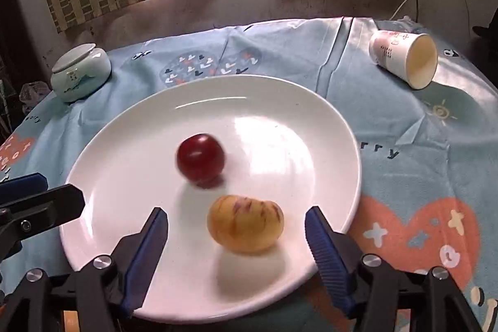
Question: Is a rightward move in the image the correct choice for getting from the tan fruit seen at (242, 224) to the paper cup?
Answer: yes

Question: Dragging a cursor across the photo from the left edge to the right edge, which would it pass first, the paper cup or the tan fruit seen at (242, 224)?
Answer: the tan fruit

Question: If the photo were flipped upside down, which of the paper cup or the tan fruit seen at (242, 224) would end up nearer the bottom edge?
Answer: the paper cup

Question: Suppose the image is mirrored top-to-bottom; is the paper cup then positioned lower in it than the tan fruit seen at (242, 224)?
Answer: yes

